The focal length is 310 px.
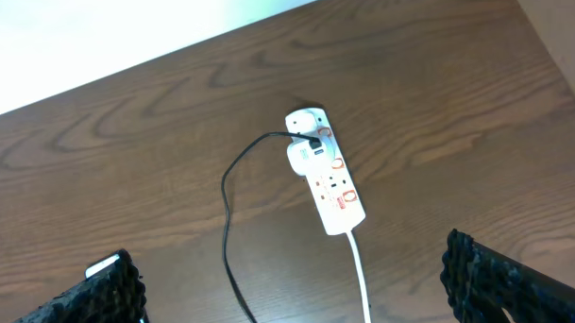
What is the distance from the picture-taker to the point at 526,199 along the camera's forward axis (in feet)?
1.53

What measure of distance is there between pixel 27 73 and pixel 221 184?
15.52 inches

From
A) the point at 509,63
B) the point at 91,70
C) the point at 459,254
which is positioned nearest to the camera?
the point at 459,254

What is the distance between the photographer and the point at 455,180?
48.3 cm

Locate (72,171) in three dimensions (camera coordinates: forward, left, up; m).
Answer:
(0.556, 0.399, -0.018)

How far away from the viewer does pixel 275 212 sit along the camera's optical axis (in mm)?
502

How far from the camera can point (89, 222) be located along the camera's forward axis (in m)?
0.53

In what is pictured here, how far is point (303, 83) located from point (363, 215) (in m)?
0.25

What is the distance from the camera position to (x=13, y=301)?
516mm

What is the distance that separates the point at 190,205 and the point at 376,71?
39.6 cm

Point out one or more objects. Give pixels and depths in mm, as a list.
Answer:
- socket (327, 176): 480 mm

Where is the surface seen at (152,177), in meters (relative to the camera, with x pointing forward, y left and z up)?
(0.537, 0.239, -0.027)

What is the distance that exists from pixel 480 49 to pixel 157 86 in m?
0.58

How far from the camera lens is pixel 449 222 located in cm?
47.1

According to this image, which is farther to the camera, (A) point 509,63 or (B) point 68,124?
(B) point 68,124

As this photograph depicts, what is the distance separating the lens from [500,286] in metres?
0.07

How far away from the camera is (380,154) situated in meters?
0.51

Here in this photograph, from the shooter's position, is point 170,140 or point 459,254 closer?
point 459,254
